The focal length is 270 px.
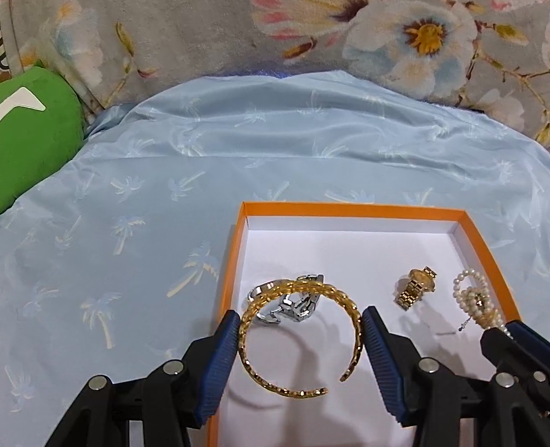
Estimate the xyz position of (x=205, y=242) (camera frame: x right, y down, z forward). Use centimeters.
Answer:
(-6.2, 1.6, 23.4)

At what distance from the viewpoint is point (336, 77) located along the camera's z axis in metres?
0.352

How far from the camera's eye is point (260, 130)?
346mm

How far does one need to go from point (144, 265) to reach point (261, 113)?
0.829 feet

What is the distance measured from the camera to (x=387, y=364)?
7.7cm

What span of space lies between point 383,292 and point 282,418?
0.385ft

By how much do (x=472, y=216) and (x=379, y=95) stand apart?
20.2 cm

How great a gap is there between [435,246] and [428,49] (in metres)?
0.322

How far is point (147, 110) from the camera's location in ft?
1.280

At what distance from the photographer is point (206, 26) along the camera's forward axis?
0.331 m

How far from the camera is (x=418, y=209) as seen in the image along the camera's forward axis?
217mm

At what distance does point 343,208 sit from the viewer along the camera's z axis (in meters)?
0.221

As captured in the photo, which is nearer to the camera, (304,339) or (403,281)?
(304,339)

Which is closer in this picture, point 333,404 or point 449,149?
point 333,404

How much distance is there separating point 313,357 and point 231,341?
0.077m

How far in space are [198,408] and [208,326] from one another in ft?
0.381

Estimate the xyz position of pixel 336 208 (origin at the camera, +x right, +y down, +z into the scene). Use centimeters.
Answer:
(5.0, -1.3, 22.2)

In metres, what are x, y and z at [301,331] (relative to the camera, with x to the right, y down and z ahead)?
(0.017, 0.072, 0.172)

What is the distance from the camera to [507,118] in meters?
0.364

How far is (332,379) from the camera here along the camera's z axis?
145 mm

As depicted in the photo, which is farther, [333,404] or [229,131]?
[229,131]

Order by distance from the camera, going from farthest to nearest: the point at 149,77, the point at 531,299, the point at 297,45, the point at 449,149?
the point at 149,77 → the point at 297,45 → the point at 449,149 → the point at 531,299

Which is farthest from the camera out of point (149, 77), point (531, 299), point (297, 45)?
point (149, 77)
